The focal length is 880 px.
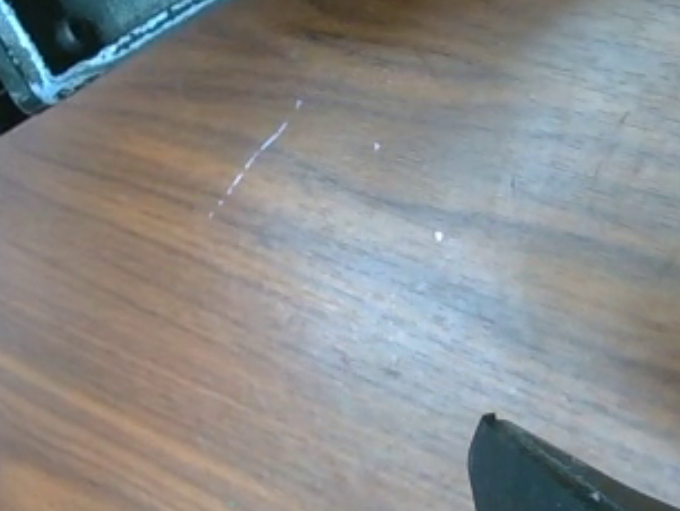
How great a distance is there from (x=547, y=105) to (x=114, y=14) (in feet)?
0.313

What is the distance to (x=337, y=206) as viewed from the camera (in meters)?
0.231

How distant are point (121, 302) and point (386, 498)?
0.107 metres

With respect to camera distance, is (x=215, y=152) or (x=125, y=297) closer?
(x=215, y=152)

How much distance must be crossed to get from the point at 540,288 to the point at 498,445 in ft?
0.244

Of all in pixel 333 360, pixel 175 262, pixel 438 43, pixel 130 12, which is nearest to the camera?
pixel 130 12

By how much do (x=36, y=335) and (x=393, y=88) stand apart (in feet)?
0.527

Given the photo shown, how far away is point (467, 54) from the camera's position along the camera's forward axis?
0.210 metres

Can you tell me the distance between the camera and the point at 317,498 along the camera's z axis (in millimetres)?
243

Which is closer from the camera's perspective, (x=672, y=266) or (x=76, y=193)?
(x=672, y=266)

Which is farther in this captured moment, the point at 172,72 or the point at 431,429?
the point at 172,72

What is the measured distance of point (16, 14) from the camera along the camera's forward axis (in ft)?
0.490

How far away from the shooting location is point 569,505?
0.354 ft

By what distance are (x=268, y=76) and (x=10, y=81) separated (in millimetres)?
95

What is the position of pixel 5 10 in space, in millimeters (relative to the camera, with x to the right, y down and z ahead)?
(-57, -42, 149)

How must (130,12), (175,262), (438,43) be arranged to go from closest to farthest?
1. (130,12)
2. (438,43)
3. (175,262)

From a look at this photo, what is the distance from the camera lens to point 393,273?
225 millimetres

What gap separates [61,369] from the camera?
0.973 ft

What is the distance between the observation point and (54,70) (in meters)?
0.154

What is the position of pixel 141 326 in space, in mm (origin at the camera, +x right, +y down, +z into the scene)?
(-63, 23, 273)

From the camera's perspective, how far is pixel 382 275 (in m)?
0.226

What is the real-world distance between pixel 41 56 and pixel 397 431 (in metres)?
0.130

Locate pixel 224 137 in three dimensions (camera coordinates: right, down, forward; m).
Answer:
(-0.033, -0.033, 0.249)
